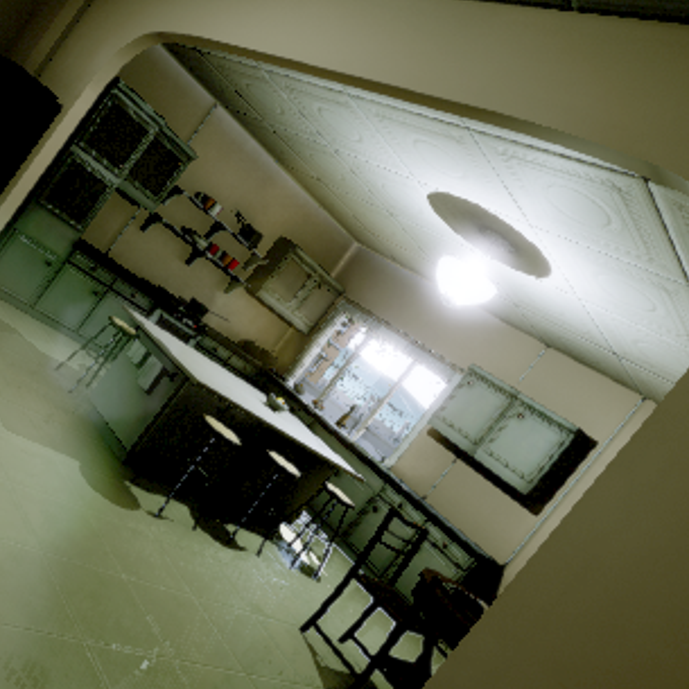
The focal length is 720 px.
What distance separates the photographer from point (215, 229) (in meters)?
7.90

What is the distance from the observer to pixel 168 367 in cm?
468

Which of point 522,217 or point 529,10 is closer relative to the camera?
point 529,10

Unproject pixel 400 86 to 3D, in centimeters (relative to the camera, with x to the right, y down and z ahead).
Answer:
(19, -101, 294)

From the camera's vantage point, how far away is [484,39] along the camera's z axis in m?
2.82

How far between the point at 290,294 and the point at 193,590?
18.6 feet

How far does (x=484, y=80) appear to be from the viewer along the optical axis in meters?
2.73

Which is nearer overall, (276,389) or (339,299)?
(276,389)

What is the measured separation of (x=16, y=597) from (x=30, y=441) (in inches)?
59.5

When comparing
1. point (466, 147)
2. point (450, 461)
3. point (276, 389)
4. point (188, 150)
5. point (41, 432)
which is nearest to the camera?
point (41, 432)

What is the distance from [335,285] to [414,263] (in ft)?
4.16

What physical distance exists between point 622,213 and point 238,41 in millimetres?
2100

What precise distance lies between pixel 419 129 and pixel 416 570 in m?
3.98

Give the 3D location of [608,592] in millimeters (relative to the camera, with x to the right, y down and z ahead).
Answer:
(583, 574, 1844)

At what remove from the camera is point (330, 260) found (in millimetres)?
9386

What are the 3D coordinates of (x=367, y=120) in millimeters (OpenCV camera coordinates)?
(106, -1495, 4947)

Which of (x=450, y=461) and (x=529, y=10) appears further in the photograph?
(x=450, y=461)

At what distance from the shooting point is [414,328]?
8.55m

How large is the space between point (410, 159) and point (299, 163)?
2.54 metres

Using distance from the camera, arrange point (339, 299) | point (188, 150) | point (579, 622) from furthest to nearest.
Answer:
point (339, 299) → point (188, 150) → point (579, 622)

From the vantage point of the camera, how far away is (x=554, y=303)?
242 inches

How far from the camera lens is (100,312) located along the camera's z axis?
6928 mm

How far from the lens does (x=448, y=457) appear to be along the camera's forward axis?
7.68 metres
